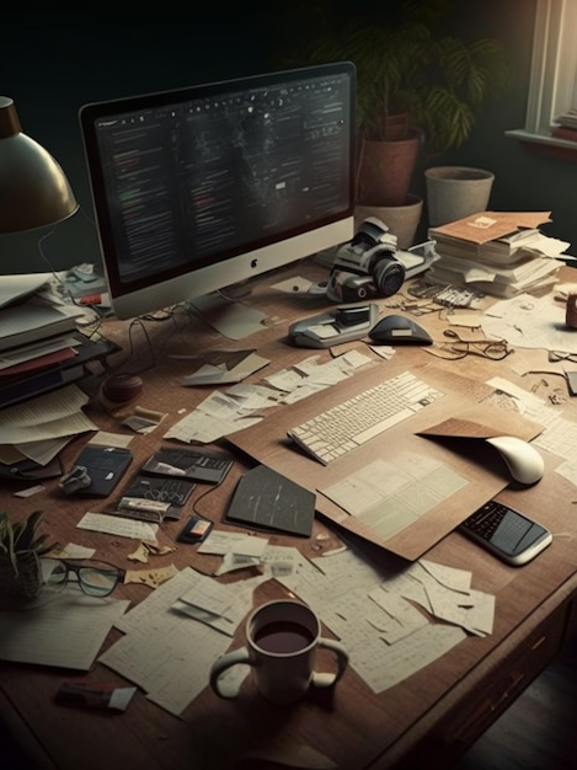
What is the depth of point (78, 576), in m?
1.200
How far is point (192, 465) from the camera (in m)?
1.421
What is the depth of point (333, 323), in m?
1.881
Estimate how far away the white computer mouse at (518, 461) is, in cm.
136.6
